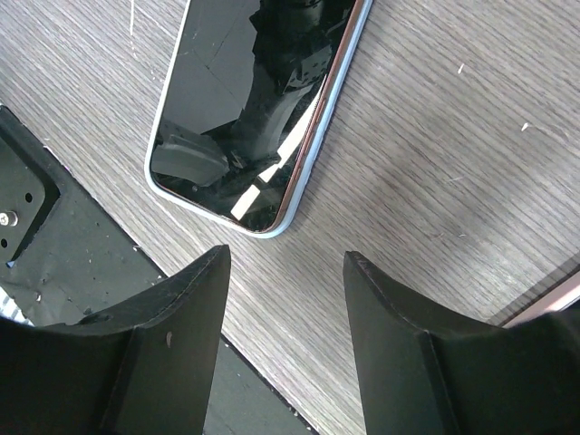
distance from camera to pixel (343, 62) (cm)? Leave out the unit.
14.7
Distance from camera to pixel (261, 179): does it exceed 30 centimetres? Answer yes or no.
No
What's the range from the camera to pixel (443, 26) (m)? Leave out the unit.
0.144
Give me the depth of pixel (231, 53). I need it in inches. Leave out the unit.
6.2
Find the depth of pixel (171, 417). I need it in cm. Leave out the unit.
8.1
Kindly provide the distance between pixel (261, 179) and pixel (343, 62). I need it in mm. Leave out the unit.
61
